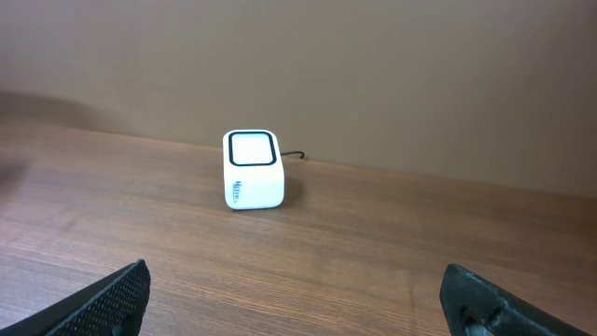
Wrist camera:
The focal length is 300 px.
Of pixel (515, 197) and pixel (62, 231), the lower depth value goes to pixel (62, 231).
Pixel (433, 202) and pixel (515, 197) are 17 centimeters apart.
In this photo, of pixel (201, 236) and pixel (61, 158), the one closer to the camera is pixel (201, 236).
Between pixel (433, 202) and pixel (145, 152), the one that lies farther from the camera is pixel (145, 152).
